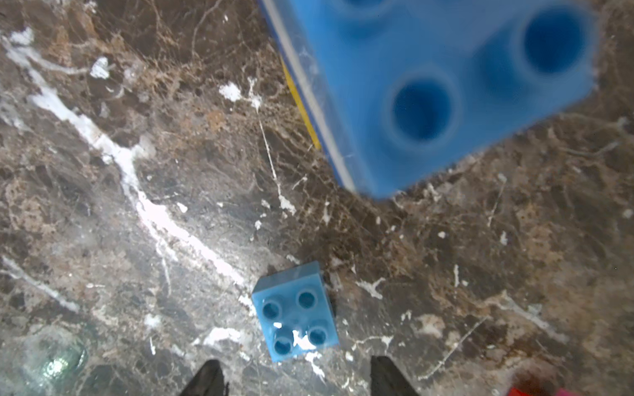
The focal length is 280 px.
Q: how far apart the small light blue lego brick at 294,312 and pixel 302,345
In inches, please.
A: Somewhere around 0.6 inches.
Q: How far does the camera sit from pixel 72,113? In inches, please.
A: 5.1 inches or so.
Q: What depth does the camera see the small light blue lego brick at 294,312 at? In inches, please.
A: It's about 4.8 inches away.
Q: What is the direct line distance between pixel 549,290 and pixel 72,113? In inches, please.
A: approx 9.7 inches
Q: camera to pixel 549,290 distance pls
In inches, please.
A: Somewhere near 5.7 inches.
